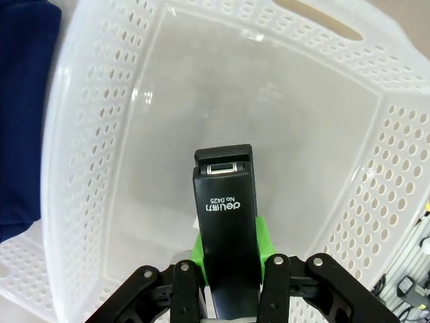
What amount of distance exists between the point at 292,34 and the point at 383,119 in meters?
0.098

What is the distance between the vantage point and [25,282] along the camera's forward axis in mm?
169

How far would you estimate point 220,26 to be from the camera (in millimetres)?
150

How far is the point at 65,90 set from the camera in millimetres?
97

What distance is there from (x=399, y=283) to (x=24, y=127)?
71.0cm

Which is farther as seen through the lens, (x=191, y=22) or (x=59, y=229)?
(x=191, y=22)

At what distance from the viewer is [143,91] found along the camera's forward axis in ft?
0.539

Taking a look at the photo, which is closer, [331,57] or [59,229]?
[59,229]

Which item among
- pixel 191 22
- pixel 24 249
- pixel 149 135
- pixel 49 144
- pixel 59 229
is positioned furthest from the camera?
pixel 24 249

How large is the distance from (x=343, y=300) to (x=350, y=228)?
0.364 ft

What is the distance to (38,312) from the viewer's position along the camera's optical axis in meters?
0.152

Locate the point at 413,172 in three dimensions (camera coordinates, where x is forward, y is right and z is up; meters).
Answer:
(0.122, 0.129, -0.005)

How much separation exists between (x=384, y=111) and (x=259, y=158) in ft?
0.364

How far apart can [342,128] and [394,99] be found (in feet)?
0.165

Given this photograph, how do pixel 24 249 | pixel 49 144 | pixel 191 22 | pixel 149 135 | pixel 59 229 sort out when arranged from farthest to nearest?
pixel 24 249 > pixel 149 135 > pixel 191 22 > pixel 59 229 > pixel 49 144

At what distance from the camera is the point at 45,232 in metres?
0.118

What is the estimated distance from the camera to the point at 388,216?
0.443ft

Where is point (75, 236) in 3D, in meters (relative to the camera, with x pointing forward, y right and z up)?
(0.149, -0.099, -0.050)

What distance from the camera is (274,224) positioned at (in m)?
0.198

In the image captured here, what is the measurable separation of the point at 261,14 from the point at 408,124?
0.411 ft

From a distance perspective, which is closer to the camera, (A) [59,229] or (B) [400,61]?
(B) [400,61]

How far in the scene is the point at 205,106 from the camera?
16.8 cm

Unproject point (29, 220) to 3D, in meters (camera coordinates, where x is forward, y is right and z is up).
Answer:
(0.174, -0.171, -0.050)
